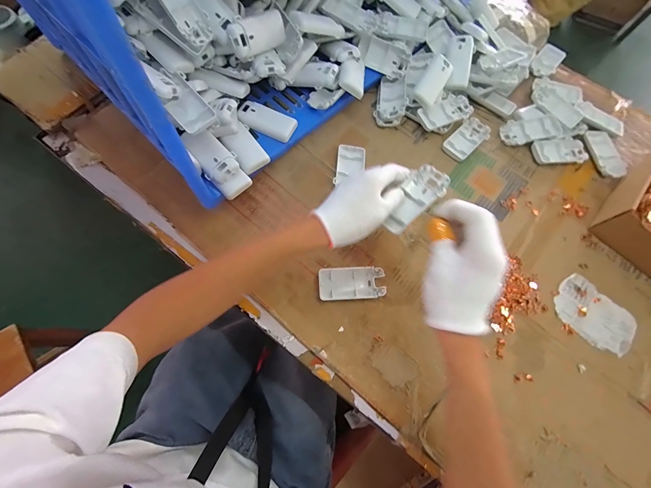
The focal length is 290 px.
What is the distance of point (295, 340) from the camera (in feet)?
1.34

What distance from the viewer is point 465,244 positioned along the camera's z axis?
10.98 inches

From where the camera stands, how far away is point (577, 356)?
411 mm

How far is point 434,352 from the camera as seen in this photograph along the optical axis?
0.41 meters

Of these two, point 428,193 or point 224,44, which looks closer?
point 428,193

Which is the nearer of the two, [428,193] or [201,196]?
[428,193]

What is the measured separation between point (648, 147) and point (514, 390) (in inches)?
21.36

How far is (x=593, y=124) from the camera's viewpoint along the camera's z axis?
0.53 m

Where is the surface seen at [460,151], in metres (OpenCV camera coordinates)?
(0.232, -0.160, 0.505)

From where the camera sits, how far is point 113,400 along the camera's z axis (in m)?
0.26

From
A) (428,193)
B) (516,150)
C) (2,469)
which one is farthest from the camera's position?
(516,150)

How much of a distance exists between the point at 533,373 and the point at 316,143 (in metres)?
0.47

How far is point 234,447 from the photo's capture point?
417 millimetres

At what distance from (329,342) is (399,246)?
180mm

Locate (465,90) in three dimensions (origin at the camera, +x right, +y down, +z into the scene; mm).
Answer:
(255, -279, 533)

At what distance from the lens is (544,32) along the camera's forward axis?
95.2cm

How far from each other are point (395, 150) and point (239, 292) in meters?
0.36

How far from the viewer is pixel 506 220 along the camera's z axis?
0.47 meters

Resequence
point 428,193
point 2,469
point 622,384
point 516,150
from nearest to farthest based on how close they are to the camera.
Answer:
point 2,469 → point 428,193 → point 622,384 → point 516,150

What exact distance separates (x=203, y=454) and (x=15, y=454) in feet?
0.82

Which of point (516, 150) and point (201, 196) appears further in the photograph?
point (516, 150)

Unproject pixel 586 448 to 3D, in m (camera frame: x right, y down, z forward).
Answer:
(0.333, 0.260, 0.374)

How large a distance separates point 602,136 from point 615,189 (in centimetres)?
10.6
